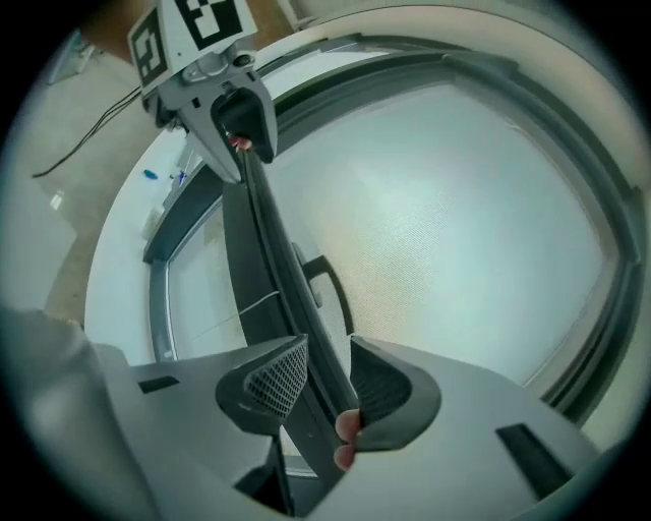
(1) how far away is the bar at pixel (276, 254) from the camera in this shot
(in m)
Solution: Close to 0.226 m.
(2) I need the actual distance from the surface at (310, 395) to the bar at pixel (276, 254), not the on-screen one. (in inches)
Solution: I'd say 7.9 in.
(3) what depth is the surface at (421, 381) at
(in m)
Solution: Depth: 0.049 m.
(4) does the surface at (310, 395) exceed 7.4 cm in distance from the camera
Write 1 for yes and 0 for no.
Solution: 1
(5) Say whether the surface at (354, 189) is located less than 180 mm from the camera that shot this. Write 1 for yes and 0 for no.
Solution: 0
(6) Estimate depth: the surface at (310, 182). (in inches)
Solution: Looks like 12.8 in.
